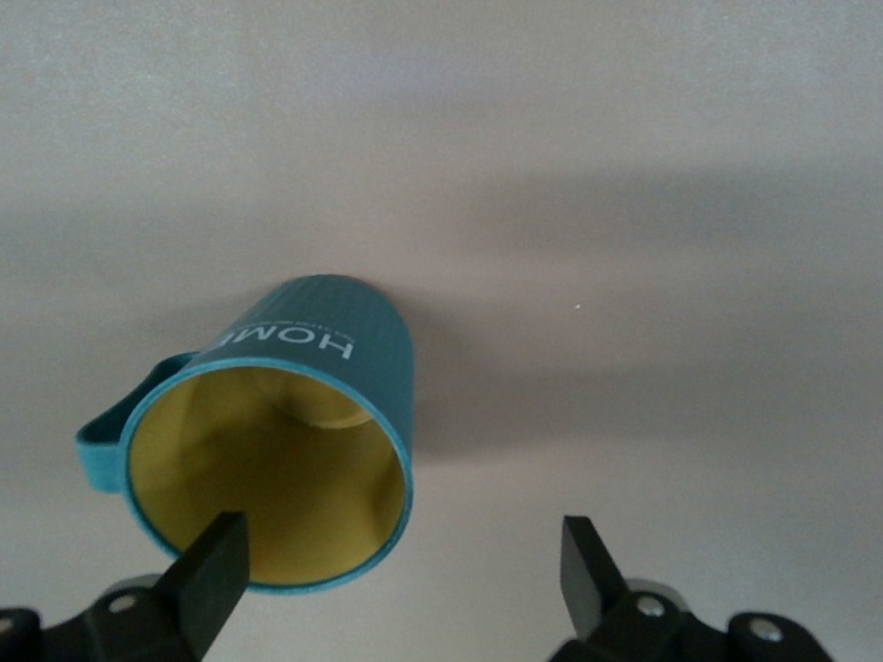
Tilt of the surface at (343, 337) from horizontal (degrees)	89°
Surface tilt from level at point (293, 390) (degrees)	1°
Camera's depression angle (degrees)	69°
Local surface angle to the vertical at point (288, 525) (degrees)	2°
